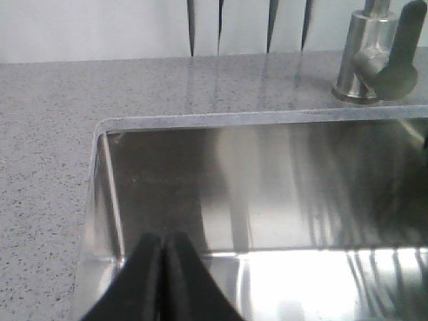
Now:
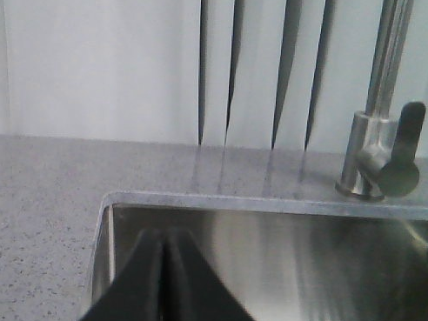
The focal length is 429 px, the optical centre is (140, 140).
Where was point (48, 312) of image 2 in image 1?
[50, 254]
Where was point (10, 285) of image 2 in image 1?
[11, 230]
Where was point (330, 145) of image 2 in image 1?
[327, 43]
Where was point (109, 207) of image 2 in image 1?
[103, 135]
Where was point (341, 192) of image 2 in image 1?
[337, 96]
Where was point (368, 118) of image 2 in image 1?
[366, 19]
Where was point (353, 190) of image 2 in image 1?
[349, 93]
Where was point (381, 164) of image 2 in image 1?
[378, 68]
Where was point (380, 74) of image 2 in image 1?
out of view
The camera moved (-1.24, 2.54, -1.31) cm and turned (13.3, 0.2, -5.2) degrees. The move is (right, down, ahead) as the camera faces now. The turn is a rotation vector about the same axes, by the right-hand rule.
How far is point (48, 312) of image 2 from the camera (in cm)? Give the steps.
In image 1: (50, 254)
Lens distortion: small
With the camera's turn undone = (50, 254) rotated by (-13.3, -0.2, 5.2) degrees = (24, 360)
Shift in y = 360 − 312 = 48 px
Pixels from centre = 360 − 140 = 220 px
Depth = (focal length × move down − pixels from centre × move ahead) ÷ shift = (429 × 2.54 − 220 × (-1.31)) ÷ 48 = (1089.66 − (-288.2)) ÷ 48 = 1377.86 ÷ 48 = 28.7 cm
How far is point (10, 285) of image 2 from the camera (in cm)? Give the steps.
In image 1: (11, 230)
Lens distortion: small
With the camera's turn undone = (11, 230) rotated by (-13.3, -0.2, 5.2) degrees = (-14, 328)
Shift in y = 328 − 285 = 43 px
Pixels from centre = 328 − 140 = 188 px
Depth = (focal length × move down − pixels from centre × move ahead) ÷ shift = (429 × 2.54 − 188 × (-1.31)) ÷ 43 = (1089.66 − (-246.28)) ÷ 43 = 1335.94 ÷ 43 = 31.1 cm
